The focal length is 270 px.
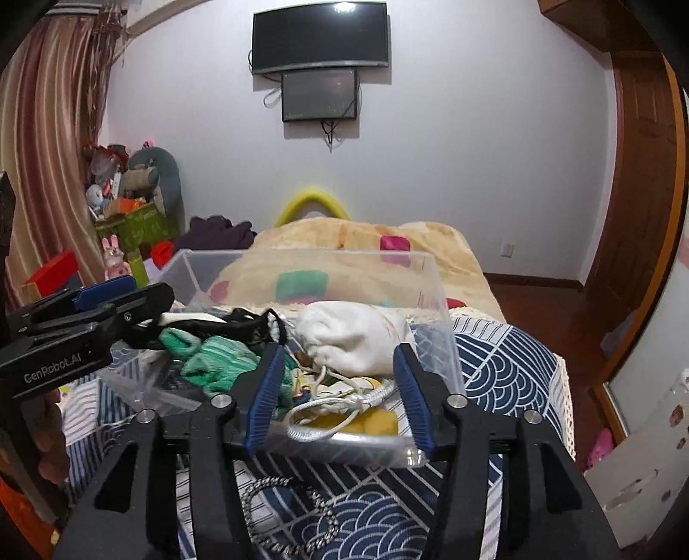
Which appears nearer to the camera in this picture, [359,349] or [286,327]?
[359,349]

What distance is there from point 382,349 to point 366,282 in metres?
0.083

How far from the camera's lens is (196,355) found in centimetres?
12.7

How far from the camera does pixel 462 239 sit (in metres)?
0.753

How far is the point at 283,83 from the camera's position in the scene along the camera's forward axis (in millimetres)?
1072

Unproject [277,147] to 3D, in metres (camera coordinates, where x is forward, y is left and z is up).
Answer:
(1.332, 0.336, 0.784)

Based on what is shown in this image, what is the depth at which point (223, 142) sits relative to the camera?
1.322 m

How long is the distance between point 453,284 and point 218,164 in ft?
4.819

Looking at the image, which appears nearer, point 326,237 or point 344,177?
point 326,237

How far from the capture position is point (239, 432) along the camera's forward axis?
6.5 centimetres

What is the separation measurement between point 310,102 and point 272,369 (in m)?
1.418

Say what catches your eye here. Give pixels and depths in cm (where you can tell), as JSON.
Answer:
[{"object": "white drawstring pouch", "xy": [353, 340], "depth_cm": 17.3}, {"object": "green cloth", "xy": [211, 357], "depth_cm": 12.9}, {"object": "white cord", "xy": [327, 405]}, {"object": "clear plastic bin", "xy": [435, 275]}, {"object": "wooden door", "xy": [637, 172]}, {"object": "metal chain", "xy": [288, 517]}]

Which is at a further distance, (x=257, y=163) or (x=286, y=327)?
(x=257, y=163)

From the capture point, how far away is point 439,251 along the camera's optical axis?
0.703 meters

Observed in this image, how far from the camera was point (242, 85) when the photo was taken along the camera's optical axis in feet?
3.700

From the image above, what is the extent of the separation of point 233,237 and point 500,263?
1.640 meters

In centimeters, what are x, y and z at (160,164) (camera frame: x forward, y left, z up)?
(127.5, 110.6, 76.6)

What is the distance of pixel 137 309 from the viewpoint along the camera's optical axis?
0.394 ft
